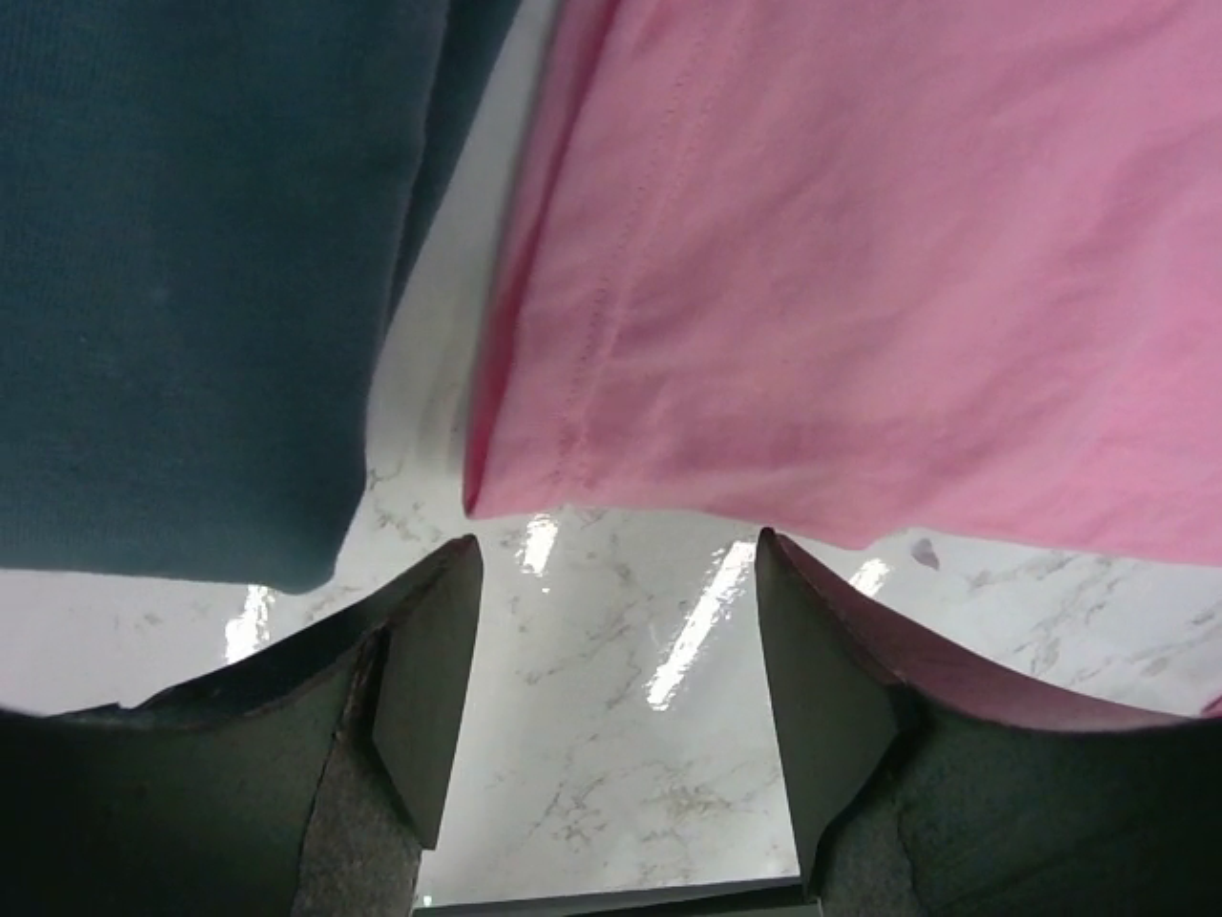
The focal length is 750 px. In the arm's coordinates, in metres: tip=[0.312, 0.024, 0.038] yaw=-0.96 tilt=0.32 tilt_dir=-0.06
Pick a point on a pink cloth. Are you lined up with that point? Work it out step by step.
Pink cloth: pixel (863, 268)
Going straight down, the gripper lands at: (593, 482)
Gap right in the image ≈ 0.061 m
Gap up in the image ≈ 0.042 m
Image right, in the arm's axes = (cos(yaw), sin(yaw)) = (cos(-0.96), sin(-0.96)) = (0.574, -0.819)
Image up, in the arm's axes = (-sin(yaw), cos(yaw)) = (0.819, 0.574)
Move = gap right · image right + gap up · image up = 0.061 · (0.574, -0.819) + 0.042 · (0.819, 0.574) = (0.069, -0.026) m
New position = tip + move = (0.312, 0.024) + (0.069, -0.026) = (0.381, -0.002) m
Distance to move = √(0.069² + (-0.026)²) = 0.074 m
Lined up (within 0.02 m)? 0.074 ≥ 0.02, so no
